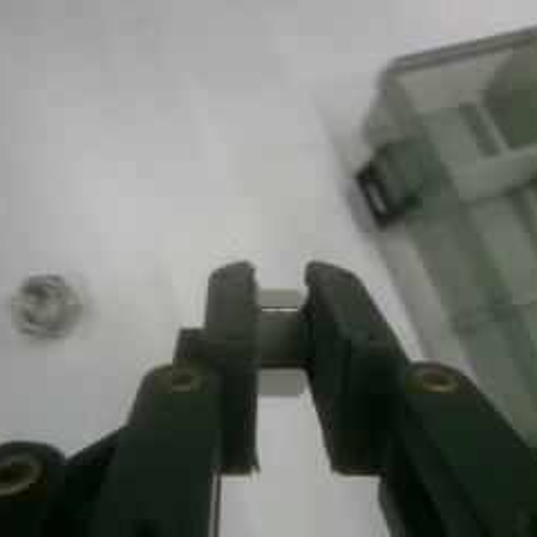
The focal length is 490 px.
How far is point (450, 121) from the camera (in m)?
0.220
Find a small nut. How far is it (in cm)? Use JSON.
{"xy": [45, 300], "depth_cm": 18.1}
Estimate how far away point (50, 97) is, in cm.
21.3
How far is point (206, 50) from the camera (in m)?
0.227
